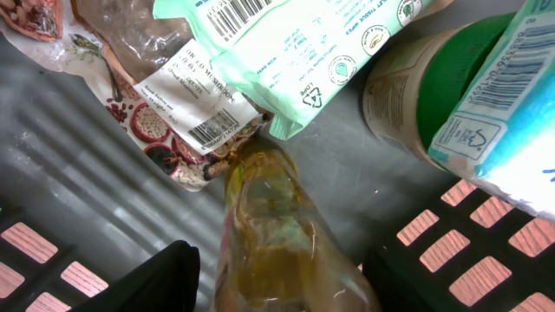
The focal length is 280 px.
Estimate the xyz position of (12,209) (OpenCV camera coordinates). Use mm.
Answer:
(-146, 29, 153)

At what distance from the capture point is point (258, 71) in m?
0.116

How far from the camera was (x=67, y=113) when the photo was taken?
160mm

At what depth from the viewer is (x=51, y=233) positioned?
0.527ft

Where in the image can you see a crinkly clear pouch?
(277,212)

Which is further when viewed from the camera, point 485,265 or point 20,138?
point 20,138

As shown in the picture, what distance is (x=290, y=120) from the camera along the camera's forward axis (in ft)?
0.430

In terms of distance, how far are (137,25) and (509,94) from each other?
0.127 meters

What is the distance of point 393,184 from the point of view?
191mm

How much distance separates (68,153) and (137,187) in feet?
0.141

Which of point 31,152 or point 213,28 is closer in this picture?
point 213,28

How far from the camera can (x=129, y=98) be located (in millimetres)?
134

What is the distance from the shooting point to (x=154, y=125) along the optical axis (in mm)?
145

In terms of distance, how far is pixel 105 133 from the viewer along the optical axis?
0.166 m

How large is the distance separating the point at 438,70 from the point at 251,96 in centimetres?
7.8

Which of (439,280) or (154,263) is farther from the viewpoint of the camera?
(439,280)

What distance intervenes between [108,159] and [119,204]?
0.030 meters

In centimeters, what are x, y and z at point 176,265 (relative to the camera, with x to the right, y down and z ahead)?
(-3.0, 3.2, 8.3)
